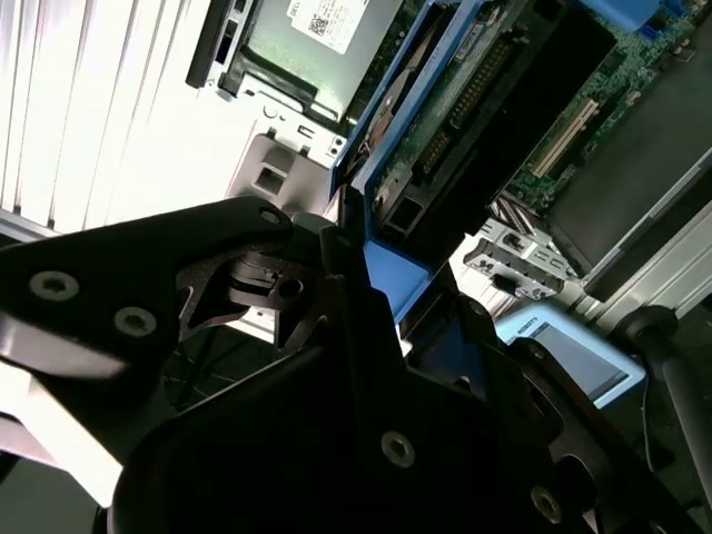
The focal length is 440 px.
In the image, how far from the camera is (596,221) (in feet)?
1.275

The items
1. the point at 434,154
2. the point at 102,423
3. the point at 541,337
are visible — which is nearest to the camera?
the point at 102,423

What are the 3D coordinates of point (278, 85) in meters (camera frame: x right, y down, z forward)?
(-0.050, -0.119, 0.291)

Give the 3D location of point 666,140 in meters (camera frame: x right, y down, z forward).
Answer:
(0.255, -0.101, 0.355)

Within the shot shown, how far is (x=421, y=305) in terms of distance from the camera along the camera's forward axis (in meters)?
0.142

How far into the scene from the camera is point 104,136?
18.83 inches

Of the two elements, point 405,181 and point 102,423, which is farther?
point 405,181

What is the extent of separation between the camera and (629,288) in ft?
1.834

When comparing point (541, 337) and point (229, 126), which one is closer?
point (229, 126)

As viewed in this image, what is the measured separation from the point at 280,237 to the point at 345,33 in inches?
8.70

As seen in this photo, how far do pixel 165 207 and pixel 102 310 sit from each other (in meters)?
0.496

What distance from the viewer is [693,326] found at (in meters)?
1.536

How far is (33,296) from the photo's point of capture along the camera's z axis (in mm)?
64

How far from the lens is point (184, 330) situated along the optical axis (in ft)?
0.308

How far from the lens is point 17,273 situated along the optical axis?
0.066 m

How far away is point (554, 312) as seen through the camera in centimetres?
54.3

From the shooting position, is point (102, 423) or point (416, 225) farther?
point (416, 225)

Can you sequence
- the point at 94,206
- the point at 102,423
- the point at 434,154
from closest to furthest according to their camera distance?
the point at 102,423, the point at 434,154, the point at 94,206

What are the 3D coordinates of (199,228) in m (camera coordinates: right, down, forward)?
(-0.033, -0.008, 0.093)

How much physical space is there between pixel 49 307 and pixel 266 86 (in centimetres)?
25.0

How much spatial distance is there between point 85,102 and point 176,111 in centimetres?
9.7

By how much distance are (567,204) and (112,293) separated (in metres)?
0.469

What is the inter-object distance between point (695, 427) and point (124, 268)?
63.9 cm
